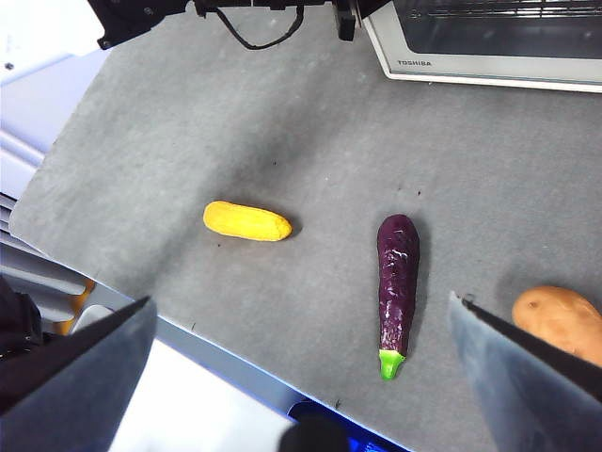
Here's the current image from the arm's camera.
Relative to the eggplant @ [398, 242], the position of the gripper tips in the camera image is lower.
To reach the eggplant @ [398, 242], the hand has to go right.
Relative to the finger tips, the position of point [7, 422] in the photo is lower.
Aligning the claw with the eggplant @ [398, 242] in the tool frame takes 9.4 cm to the right and 10.3 cm down.
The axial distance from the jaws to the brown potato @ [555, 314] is 17.4 cm.
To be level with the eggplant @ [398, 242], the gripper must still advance 28.6 cm.
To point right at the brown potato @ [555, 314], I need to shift 19.7 cm to the right and 11.7 cm down.
